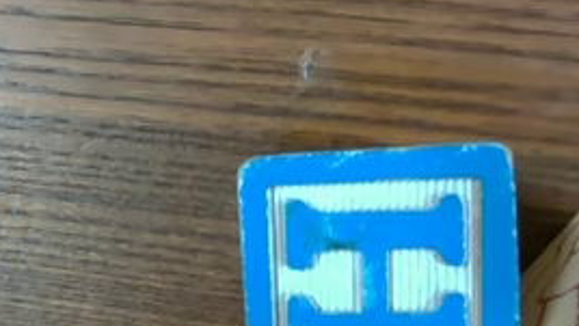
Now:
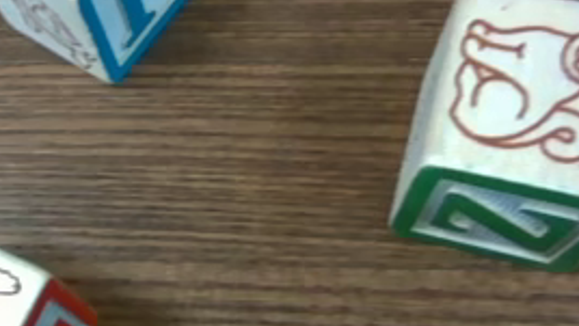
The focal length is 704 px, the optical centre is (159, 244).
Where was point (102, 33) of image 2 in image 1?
out of view
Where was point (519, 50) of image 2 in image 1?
out of view
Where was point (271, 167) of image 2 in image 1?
out of view
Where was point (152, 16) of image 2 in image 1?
out of view
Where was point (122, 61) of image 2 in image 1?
out of view
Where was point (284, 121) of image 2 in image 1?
out of view
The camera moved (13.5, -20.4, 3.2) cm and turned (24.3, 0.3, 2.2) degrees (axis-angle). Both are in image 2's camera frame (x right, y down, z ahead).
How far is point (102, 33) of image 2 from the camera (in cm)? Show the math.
Same point in image 1: out of view, so can't triangulate
Depth by eye ≈ 13.1 cm
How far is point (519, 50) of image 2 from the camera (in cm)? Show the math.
Same point in image 1: out of view, so can't triangulate
Depth by eye ≈ 10.0 cm
